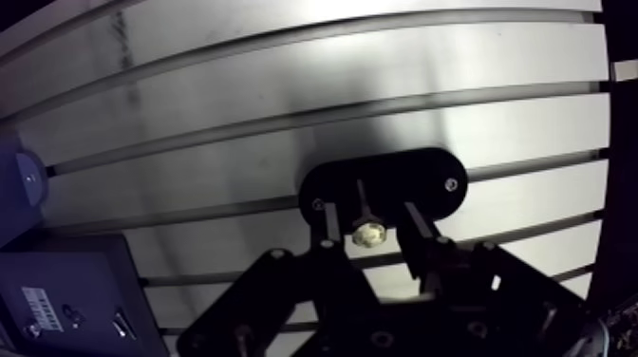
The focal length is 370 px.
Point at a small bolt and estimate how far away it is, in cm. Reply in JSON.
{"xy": [368, 235], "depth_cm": 17.7}
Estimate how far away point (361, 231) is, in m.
0.177
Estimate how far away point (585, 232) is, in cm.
22.2
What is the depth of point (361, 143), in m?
0.215
